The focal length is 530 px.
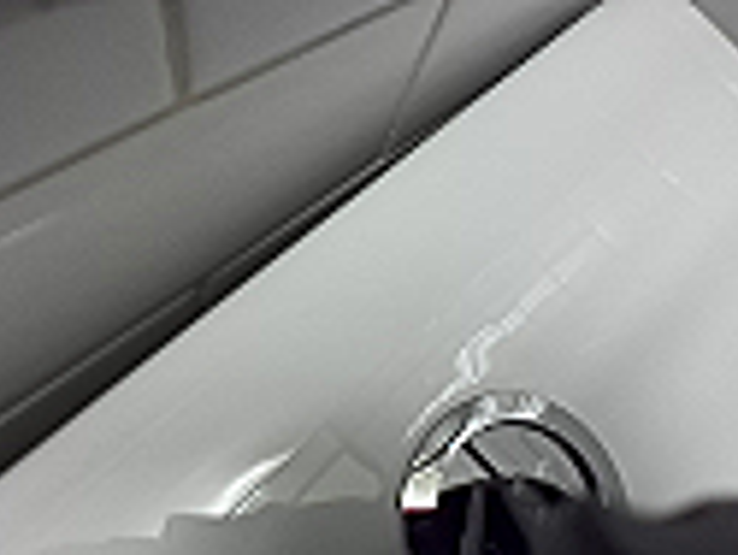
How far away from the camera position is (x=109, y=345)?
0.516ft

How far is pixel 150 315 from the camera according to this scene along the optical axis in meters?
0.162

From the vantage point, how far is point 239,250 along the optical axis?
0.171m

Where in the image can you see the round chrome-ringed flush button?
(516, 445)

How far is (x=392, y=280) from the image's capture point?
0.646 feet
